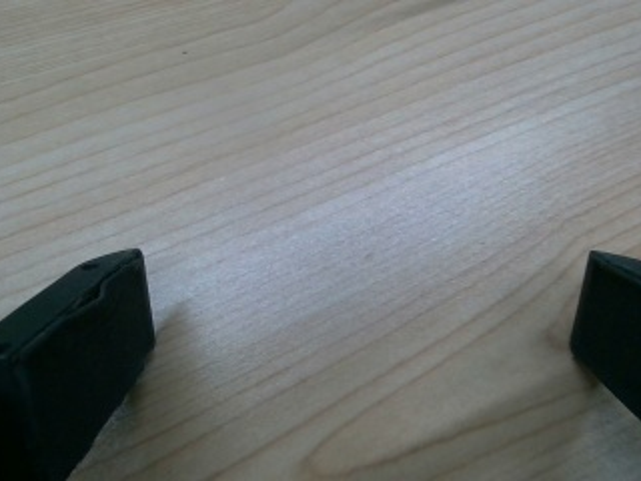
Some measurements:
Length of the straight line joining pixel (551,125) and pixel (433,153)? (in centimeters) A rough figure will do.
Approx. 4 cm.

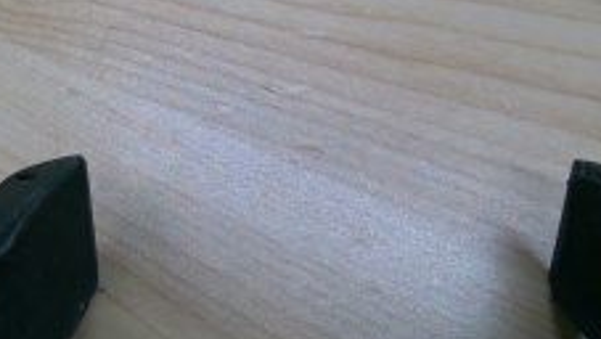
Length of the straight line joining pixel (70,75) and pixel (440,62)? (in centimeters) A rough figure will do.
Approx. 8 cm.

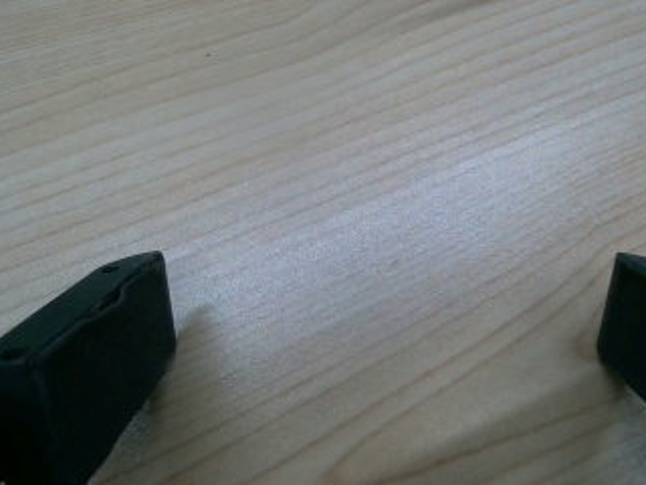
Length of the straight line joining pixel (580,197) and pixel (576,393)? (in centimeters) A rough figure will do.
Approx. 5 cm.

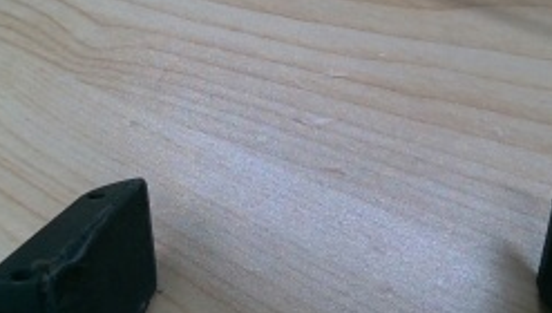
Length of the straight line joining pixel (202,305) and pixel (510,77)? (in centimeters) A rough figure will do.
Approx. 9 cm.

